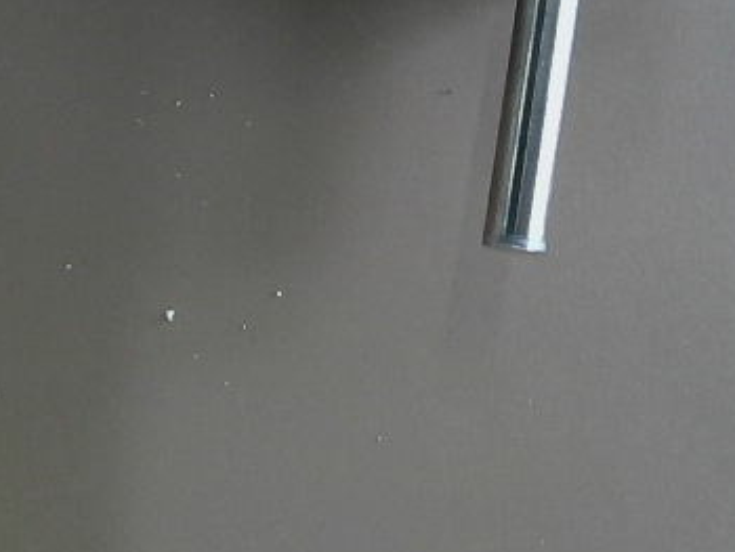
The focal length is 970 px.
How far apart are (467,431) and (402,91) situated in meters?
0.120

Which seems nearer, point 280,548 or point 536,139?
point 536,139

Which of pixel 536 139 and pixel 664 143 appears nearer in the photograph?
pixel 536 139

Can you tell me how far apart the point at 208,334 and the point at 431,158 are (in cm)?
9.6

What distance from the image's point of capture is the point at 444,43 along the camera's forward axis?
0.326 metres

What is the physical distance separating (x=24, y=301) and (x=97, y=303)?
24 mm

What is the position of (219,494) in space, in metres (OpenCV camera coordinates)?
(-0.050, 0.074, 0.335)

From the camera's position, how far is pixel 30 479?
0.331 metres

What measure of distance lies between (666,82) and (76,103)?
0.200 meters

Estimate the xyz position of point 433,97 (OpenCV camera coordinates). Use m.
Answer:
(0.022, -0.061, 0.327)

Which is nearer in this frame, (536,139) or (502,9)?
(536,139)

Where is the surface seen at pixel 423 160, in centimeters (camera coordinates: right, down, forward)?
(1.9, -3.9, 32.9)

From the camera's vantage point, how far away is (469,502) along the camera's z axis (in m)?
0.342

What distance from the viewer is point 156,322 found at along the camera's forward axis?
328 mm

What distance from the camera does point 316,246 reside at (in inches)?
12.97

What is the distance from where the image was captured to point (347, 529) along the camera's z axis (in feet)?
1.115

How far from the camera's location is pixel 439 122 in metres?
0.328

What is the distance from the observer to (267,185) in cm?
32.6

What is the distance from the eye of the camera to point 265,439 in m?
0.335

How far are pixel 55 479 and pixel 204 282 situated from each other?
0.083 meters

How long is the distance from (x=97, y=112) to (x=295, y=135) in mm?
65
